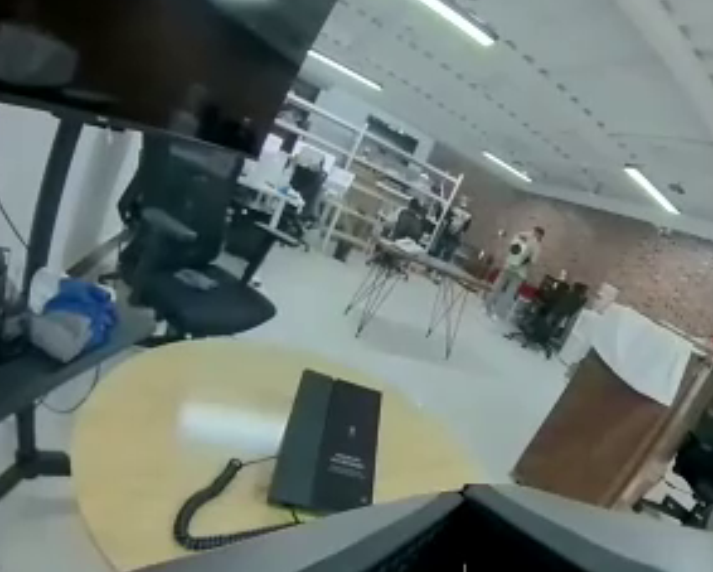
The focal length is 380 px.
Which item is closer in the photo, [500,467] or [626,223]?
[500,467]

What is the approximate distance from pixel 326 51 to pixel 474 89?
1.984 m

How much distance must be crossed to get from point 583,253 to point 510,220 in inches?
45.10

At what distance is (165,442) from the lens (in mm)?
415

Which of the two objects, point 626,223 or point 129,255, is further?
point 626,223

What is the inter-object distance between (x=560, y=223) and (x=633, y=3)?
365.5 cm

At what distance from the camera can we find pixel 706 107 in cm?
168.1

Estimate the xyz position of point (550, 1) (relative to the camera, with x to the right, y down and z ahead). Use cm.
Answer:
(120.2, -196.1, 196.4)

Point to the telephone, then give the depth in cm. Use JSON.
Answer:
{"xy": [326, 444], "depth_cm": 43.5}

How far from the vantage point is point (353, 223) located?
4691 mm

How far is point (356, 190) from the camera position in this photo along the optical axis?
4589 millimetres

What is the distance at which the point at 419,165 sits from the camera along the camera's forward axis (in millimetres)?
4482

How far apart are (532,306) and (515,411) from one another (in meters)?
2.249

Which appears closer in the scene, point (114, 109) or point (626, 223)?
point (114, 109)

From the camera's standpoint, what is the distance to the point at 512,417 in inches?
90.41

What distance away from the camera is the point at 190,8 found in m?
0.570

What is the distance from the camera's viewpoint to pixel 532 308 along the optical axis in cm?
426.3

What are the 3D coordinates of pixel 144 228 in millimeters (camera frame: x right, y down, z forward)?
(-755, -200, 1319)
